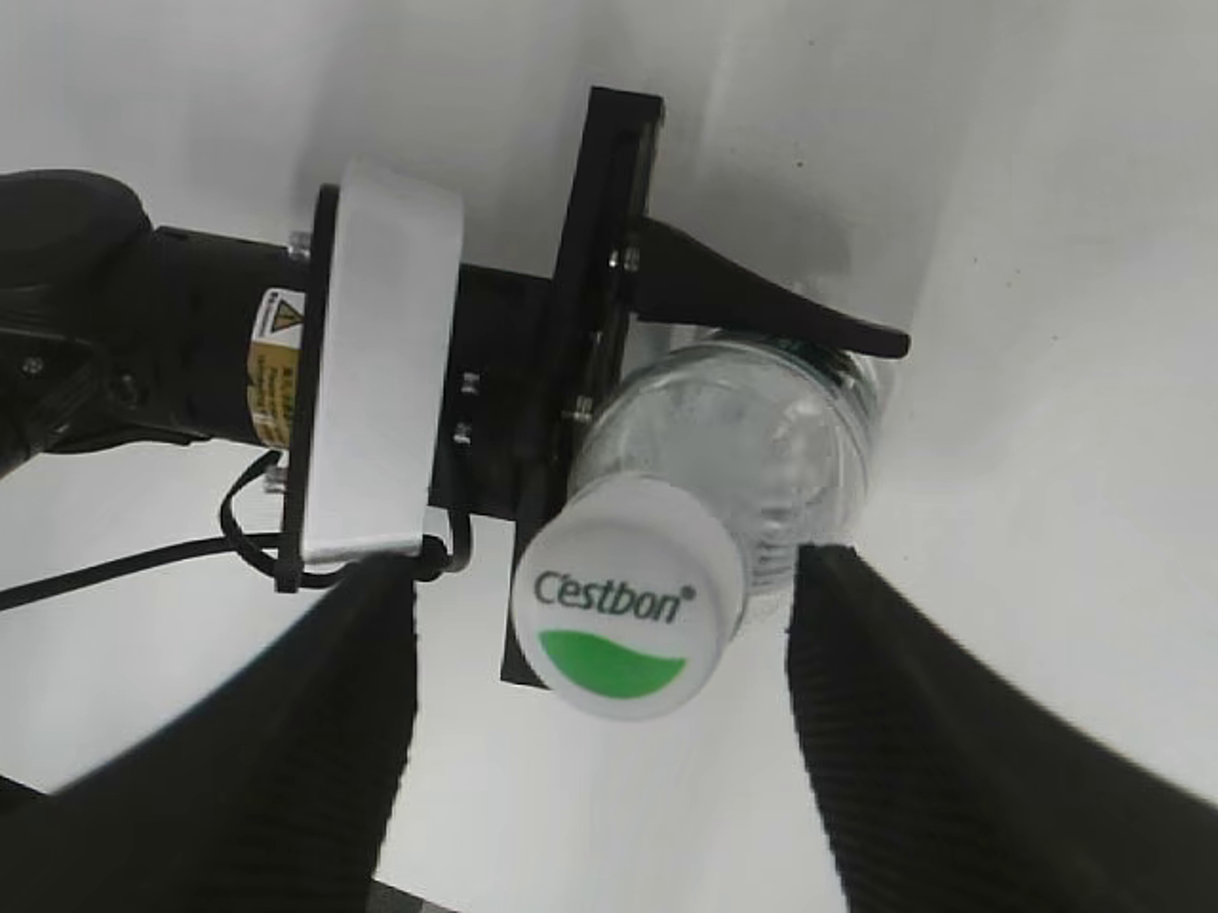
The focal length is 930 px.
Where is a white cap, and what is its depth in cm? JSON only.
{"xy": [628, 590], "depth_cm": 11.5}
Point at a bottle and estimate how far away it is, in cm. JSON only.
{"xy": [726, 457], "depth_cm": 16.6}
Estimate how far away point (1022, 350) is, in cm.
26.3
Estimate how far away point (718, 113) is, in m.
0.28
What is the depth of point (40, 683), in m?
0.41
